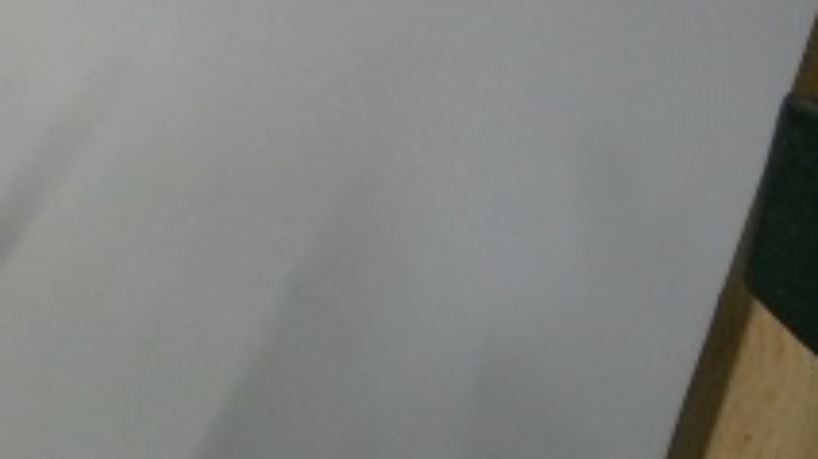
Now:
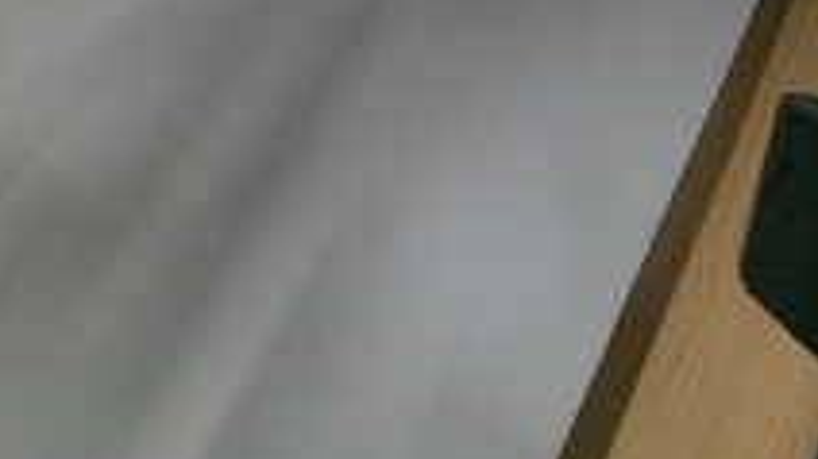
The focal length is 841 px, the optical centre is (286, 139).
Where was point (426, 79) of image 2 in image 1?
[446, 129]
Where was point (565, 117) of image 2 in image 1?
[602, 168]
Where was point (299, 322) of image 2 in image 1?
[323, 417]
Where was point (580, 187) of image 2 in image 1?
[625, 249]
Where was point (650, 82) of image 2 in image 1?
[694, 124]
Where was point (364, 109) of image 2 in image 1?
[381, 168]
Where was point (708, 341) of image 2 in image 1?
[777, 419]
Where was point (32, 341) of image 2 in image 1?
[36, 447]
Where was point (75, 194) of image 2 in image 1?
[73, 276]
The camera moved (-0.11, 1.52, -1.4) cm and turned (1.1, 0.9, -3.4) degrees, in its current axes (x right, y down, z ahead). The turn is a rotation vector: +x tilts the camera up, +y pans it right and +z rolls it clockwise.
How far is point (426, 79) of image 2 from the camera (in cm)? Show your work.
Same point in image 1: (446, 129)
Lens distortion: small
With the camera's turn undone = (446, 129) rotated by (-1.1, -0.9, 3.4) degrees = (432, 154)
Parallax in y = 154 − 79 = 75 px
Pixels from centre = 154 − 139 = 15 px
Depth = (focal length × move down − pixels from centre × move ahead) / parallax = (841 × 1.52 − 15 × (-1.4)) / 75 = (1278.32 − (-21)) / 75 = 1299.32 / 75 = 17.3 cm
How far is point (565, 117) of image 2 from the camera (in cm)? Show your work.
Same point in image 1: (602, 168)
Lens distortion: small
With the camera's turn undone = (602, 168) rotated by (-1.1, -0.9, 3.4) degrees = (585, 202)
Parallax in y = 202 − 117 = 85 px
Pixels from centre = 202 − 139 = 63 px
Depth = (focal length × move down − pixels from centre × move ahead) / parallax = (841 × 1.52 − 63 × (-1.4)) / 85 = (1278.32 − (-88.2)) / 85 = 1366.52 / 85 = 16.1 cm
